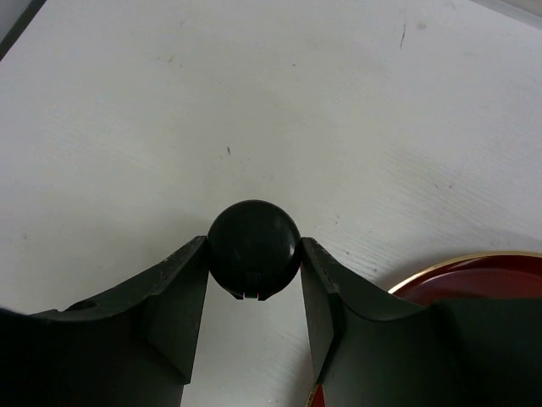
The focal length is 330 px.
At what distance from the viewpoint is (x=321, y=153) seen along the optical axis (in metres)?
0.260

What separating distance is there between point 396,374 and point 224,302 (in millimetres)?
199

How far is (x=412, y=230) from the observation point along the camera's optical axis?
0.819ft

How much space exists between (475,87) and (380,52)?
8.5 centimetres

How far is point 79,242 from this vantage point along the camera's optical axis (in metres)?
0.243

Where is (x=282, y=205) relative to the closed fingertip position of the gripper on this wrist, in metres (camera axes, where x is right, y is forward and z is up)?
(0.018, 0.102, 0.019)

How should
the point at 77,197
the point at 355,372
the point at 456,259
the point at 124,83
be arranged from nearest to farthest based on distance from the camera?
the point at 355,372 → the point at 456,259 → the point at 77,197 → the point at 124,83

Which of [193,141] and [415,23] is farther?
[415,23]

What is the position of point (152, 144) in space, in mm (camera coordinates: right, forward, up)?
(-88, 259, 50)

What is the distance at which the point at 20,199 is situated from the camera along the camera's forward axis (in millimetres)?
248

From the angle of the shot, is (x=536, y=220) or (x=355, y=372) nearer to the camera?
(x=355, y=372)

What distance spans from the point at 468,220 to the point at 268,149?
6.48 inches

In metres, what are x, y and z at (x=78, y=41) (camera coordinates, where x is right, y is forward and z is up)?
(-0.158, 0.277, 0.141)

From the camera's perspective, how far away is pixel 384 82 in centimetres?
27.5

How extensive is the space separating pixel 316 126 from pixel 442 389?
0.805 ft

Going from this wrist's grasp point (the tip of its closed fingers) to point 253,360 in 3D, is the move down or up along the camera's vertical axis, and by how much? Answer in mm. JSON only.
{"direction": "down", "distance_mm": 90}

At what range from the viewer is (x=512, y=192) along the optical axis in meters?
0.257

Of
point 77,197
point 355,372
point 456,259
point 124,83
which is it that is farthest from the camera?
point 124,83

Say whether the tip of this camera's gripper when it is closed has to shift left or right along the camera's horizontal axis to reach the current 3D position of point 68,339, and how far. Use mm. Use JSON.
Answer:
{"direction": "left", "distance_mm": 24}

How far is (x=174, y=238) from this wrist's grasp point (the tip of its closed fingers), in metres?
0.114

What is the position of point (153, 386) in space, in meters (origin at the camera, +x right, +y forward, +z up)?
(-0.027, 0.079, -0.043)

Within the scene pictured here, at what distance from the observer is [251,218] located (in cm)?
14.0

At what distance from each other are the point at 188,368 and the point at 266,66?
239mm

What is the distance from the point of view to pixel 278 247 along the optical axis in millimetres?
137

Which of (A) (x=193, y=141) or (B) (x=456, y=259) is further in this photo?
(A) (x=193, y=141)

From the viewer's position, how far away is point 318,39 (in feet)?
0.924

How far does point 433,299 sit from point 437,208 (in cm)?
6.9
